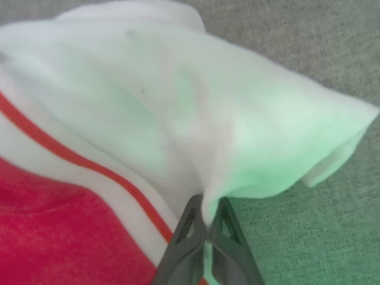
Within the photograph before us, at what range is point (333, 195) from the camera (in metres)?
0.091

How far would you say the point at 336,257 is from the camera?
8.9cm

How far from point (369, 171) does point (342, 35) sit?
0.161 ft

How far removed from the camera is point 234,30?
4.08 inches

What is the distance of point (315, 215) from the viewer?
9.1 cm

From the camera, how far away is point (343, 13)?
0.097 meters

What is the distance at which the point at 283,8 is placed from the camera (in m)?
0.101

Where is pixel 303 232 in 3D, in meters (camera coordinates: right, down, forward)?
(0.039, 0.031, 0.092)

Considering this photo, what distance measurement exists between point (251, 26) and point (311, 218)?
73mm

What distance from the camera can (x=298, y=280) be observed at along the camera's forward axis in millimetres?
91

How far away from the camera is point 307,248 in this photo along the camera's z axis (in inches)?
3.59

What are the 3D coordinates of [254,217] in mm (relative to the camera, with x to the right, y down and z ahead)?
(23, 27, 96)

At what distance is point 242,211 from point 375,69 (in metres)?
0.068
